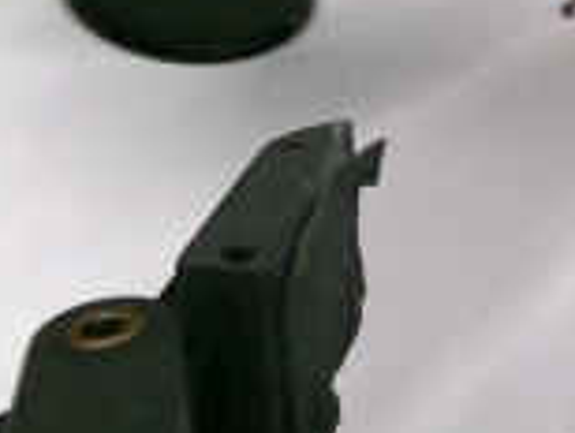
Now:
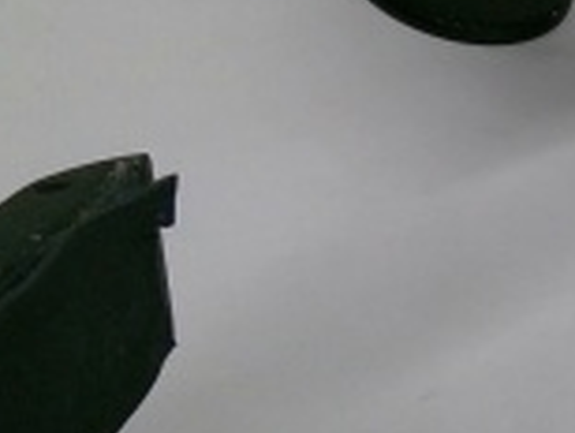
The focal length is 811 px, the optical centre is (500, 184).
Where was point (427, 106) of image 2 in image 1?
[179, 135]
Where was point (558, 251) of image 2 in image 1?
hidden
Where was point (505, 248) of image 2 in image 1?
hidden
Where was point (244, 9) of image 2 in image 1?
out of view
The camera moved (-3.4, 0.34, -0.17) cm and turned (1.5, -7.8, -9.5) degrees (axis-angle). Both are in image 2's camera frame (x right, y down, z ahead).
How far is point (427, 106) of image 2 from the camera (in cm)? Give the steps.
Same point in image 1: (179, 135)
Lens distortion: small
With the camera's turn undone = (179, 135) rotated by (-1.5, 7.8, 9.5) degrees = (311, 117)
Disparity in x = 311 - 427 = -116 px
Pixels from centre = 311 - 500 = -189 px
Depth = (focal length * move right - pixels from centre * move ahead) / disparity = (811 * (-3.4) - (-189) * (-0.17)) / (-116) = (-2757.4 - 32.13) / (-116) = -2789.53 / (-116) = 24.0 cm
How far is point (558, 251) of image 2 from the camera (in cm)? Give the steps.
Same point in image 1: hidden, so can't triangulate
Depth: about 21.5 cm
